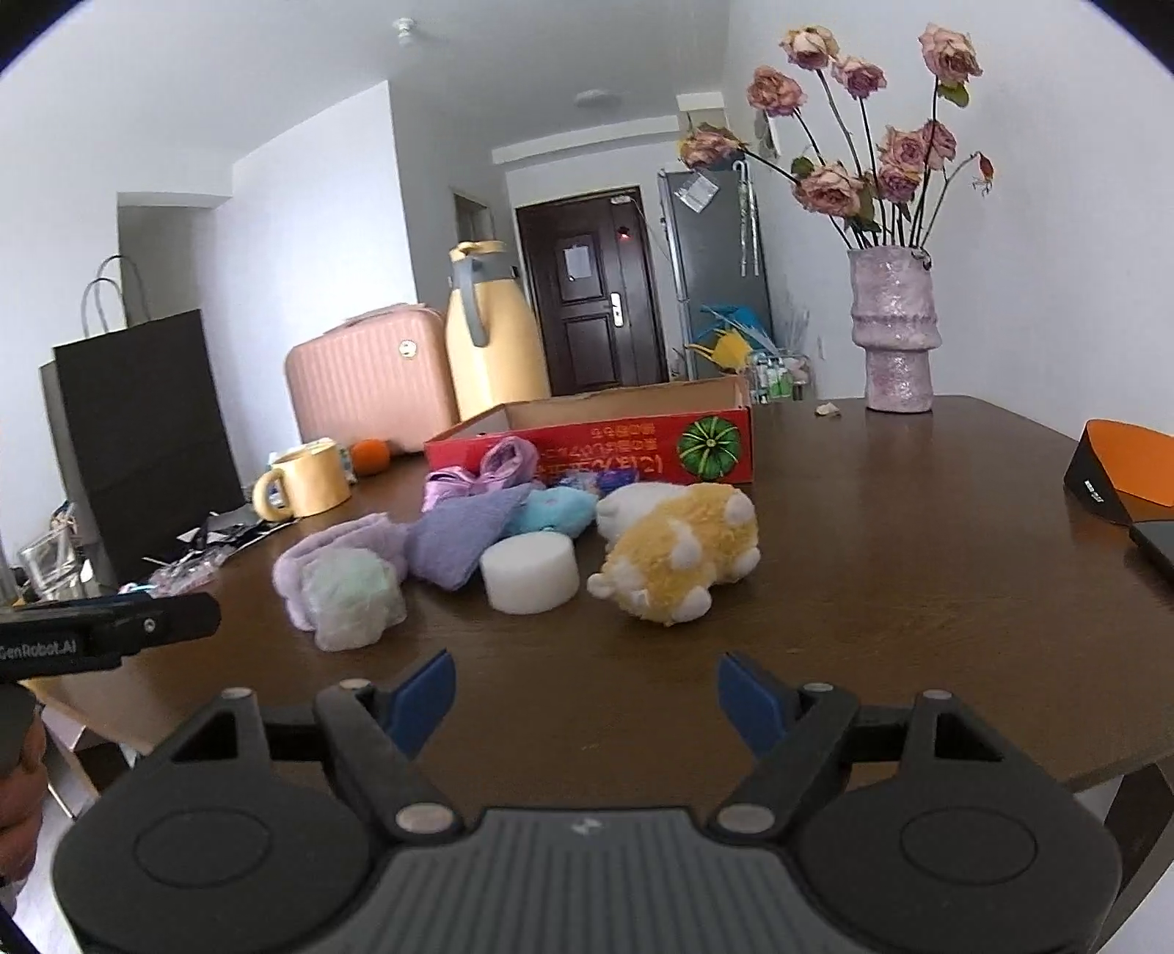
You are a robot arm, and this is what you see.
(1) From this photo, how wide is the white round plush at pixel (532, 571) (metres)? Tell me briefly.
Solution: Approximately 0.058 meters.
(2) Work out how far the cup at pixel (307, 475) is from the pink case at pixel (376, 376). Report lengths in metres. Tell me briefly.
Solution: About 0.252 meters.
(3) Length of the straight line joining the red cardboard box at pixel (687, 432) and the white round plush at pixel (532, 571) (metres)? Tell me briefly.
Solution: Close to 0.227 meters.
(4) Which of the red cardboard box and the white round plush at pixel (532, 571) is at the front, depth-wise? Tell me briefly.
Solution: The closer one is the white round plush.
